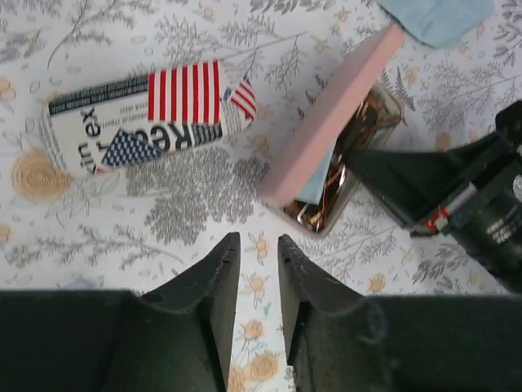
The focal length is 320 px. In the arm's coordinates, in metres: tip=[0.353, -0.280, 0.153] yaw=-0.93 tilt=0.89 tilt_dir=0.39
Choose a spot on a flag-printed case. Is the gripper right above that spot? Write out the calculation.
Flag-printed case: pixel (99, 130)
Going straight down, the gripper lands at: (213, 217)
Error right in the picture: about -0.085 m
Error up in the picture: about 0.065 m
Picture right, in the arm's axes = (cos(yaw), sin(yaw)) = (cos(-0.93), sin(-0.93)) = (0.598, -0.802)
Picture up, in the arm's axes = (-sin(yaw), cos(yaw)) = (0.802, 0.598)
Move = error right * picture right + error up * picture up = -0.085 * (0.598, -0.802) + 0.065 * (0.802, 0.598) = (0.001, 0.107) m
Goal = tip + move = (0.353, -0.280) + (0.001, 0.107) = (0.354, -0.173) m
Distance to move = sqrt(0.001^2 + 0.107^2) = 0.107 m
Lined up (within 0.02 m)? 0.107 >= 0.02, so no
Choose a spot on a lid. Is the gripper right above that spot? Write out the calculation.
Lid: pixel (357, 73)
Going straight down, the gripper lands at: (213, 217)
Error right in the picture: about 0.080 m
Error up in the picture: about 0.102 m
Picture right, in the arm's axes = (cos(yaw), sin(yaw)) = (cos(-0.93), sin(-0.93)) = (0.598, -0.802)
Picture up, in the arm's axes = (-sin(yaw), cos(yaw)) = (0.802, 0.598)
Move = error right * picture right + error up * picture up = 0.080 * (0.598, -0.802) + 0.102 * (0.802, 0.598) = (0.130, -0.003) m
Goal = tip + move = (0.353, -0.280) + (0.130, -0.003) = (0.483, -0.283) m
Distance to move = sqrt(0.130^2 + (-0.003)^2) = 0.130 m
Lined up (within 0.02 m)? 0.130 >= 0.02, so no
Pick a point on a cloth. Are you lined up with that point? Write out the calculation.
Cloth: pixel (437, 22)
Going straight down, the gripper lands at: (213, 217)
Error right in the picture: about 0.232 m
Error up in the picture: about 0.205 m
Picture right, in the arm's axes = (cos(yaw), sin(yaw)) = (cos(-0.93), sin(-0.93)) = (0.598, -0.802)
Picture up, in the arm's axes = (-sin(yaw), cos(yaw)) = (0.802, 0.598)
Move = error right * picture right + error up * picture up = 0.232 * (0.598, -0.802) + 0.205 * (0.802, 0.598) = (0.303, -0.063) m
Goal = tip + move = (0.353, -0.280) + (0.303, -0.063) = (0.656, -0.343) m
Distance to move = sqrt(0.303^2 + (-0.063)^2) = 0.309 m
Lined up (within 0.02 m)? 0.309 >= 0.02, so no
